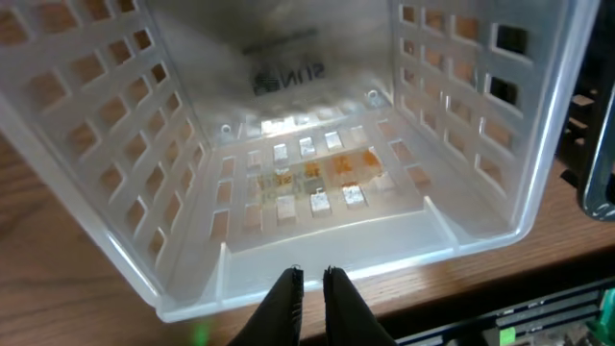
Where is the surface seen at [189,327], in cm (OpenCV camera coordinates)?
(-9.6, 12.2, 24.6)

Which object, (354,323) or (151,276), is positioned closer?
(354,323)

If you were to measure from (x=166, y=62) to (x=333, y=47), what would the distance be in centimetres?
7.7

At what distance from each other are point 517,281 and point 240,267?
0.267 metres

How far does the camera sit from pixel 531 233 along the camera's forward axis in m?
0.236

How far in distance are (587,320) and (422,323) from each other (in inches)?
5.72

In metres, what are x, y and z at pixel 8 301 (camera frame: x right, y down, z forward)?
(-0.203, 0.086, 0.208)

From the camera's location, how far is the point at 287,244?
0.105 meters

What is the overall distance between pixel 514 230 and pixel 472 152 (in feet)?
0.089

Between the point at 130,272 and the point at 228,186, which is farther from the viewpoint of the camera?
the point at 228,186

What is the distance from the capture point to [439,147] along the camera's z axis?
0.398ft

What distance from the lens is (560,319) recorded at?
26.6 cm

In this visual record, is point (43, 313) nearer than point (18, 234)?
No

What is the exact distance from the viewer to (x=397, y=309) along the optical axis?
26.6 cm

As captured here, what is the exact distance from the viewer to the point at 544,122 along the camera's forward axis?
7.2cm

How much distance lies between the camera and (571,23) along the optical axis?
0.199 feet

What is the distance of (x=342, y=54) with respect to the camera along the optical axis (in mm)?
150
